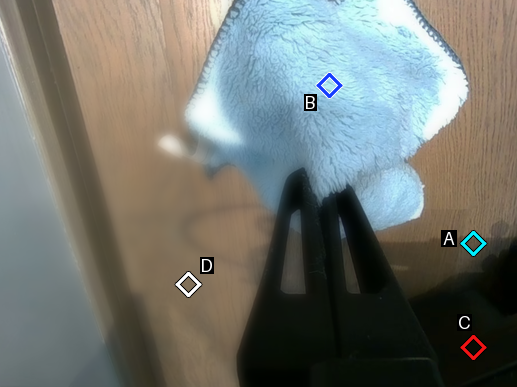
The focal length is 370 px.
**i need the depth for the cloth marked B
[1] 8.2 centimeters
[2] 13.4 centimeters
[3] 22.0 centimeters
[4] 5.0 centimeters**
2

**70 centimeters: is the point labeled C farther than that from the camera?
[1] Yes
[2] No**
2

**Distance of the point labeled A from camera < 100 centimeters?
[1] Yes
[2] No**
1

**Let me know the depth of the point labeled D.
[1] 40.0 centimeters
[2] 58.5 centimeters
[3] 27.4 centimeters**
2

